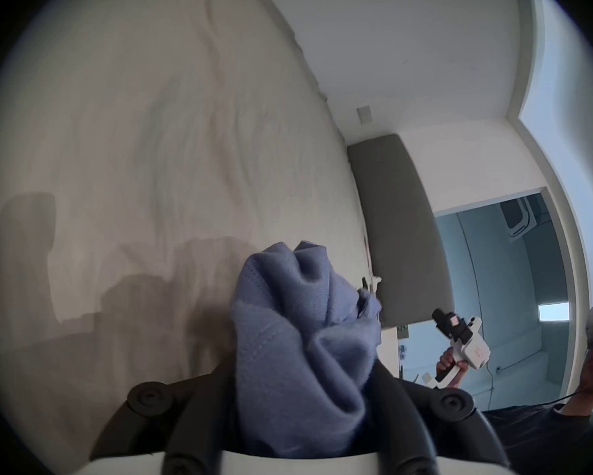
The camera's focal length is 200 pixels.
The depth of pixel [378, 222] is 1.26 metres.
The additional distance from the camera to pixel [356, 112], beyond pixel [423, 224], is 0.20 metres.
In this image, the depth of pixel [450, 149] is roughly 1.21 metres.
